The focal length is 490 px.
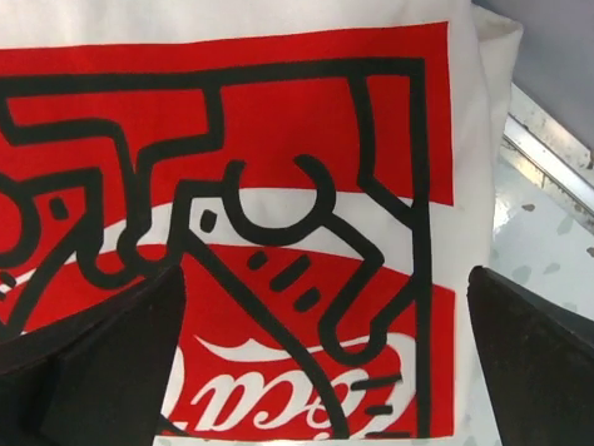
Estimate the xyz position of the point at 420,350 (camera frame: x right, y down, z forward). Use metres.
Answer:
(0.052, 0.053, 0.203)

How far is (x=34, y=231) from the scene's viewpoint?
0.21 meters

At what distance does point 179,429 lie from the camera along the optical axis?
23.1 cm

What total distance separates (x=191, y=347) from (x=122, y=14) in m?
0.13

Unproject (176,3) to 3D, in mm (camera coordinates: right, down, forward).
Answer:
(-44, -81, 183)

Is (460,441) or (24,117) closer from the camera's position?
(24,117)

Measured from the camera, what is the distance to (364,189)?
0.624ft

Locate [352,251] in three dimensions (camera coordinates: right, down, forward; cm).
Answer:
(2.2, 1.1, 19.6)

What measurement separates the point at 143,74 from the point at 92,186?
50mm

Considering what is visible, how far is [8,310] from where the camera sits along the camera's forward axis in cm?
22.2

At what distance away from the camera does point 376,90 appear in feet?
0.59

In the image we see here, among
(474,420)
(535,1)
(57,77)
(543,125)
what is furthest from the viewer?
(474,420)

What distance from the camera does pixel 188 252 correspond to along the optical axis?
20.4 cm

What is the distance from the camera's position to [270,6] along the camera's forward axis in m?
0.18

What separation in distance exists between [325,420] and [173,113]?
0.476 ft

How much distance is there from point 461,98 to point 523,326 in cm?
10.1

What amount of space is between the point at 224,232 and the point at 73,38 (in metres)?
0.09

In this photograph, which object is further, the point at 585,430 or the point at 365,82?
the point at 365,82

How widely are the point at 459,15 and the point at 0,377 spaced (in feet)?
0.56

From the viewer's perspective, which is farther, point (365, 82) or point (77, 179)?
point (77, 179)

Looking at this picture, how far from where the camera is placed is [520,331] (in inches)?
4.16

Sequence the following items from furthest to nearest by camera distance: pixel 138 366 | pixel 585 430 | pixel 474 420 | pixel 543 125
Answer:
1. pixel 474 420
2. pixel 543 125
3. pixel 138 366
4. pixel 585 430

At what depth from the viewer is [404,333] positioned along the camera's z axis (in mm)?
202
